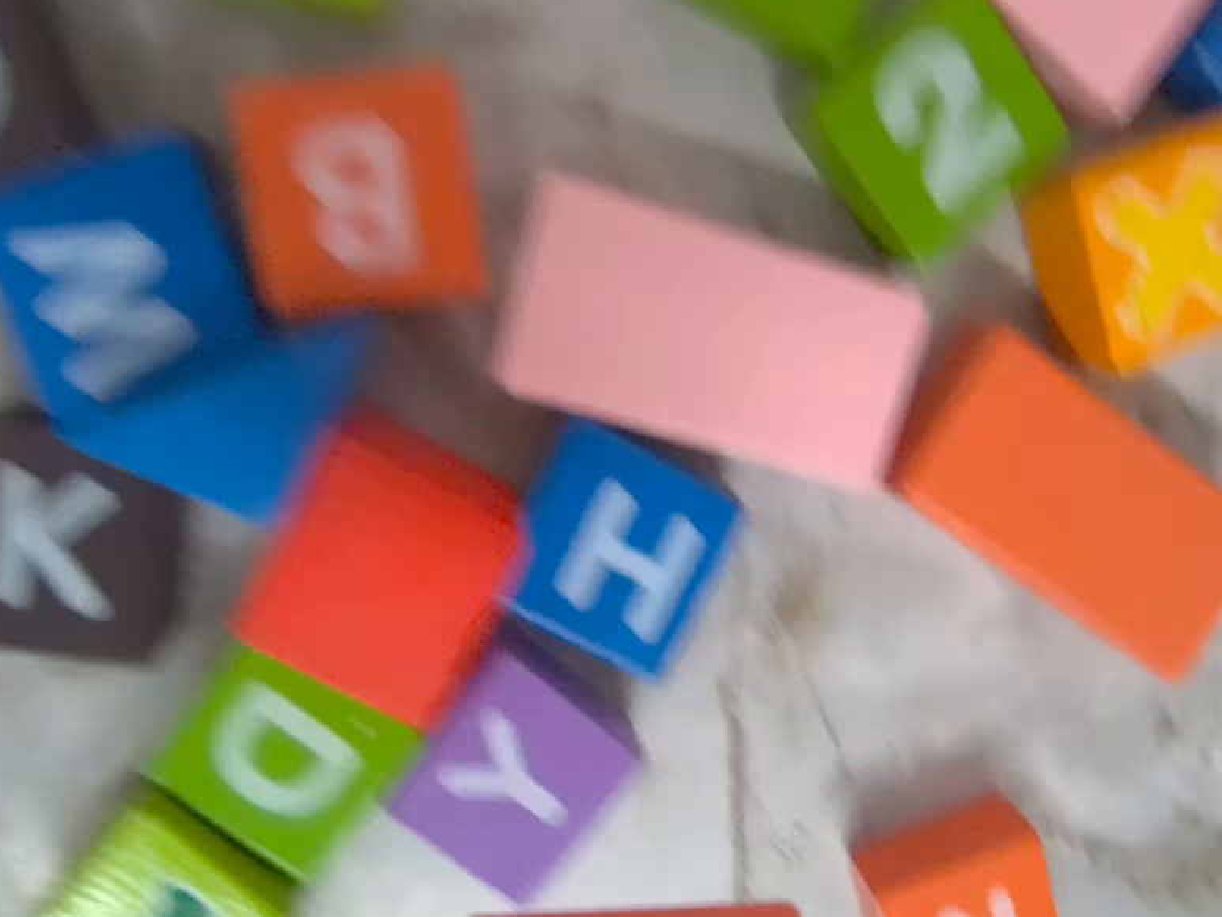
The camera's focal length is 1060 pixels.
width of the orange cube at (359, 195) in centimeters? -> 3.1
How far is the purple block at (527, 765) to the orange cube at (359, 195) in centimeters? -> 8.3
